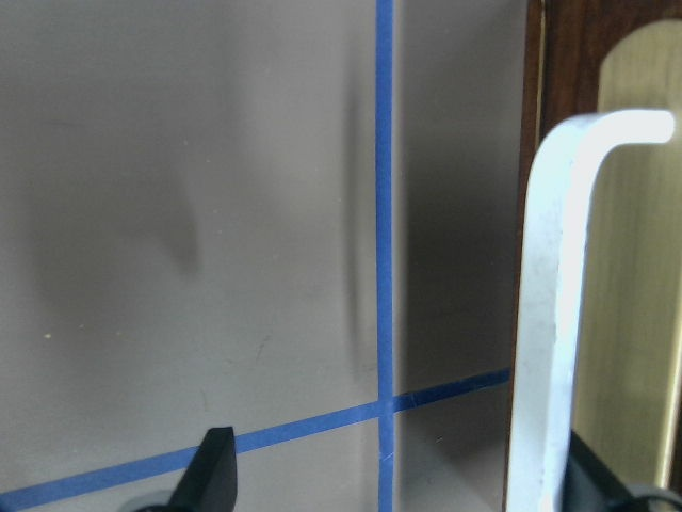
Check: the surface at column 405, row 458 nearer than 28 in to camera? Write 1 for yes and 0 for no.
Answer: 1
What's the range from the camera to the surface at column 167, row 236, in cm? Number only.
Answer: 21.8
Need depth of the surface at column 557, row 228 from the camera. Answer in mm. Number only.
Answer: 117
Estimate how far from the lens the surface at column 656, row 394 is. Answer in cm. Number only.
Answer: 15.3
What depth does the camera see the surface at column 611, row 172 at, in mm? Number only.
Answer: 160
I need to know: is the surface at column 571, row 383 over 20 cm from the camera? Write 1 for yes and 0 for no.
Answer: 0
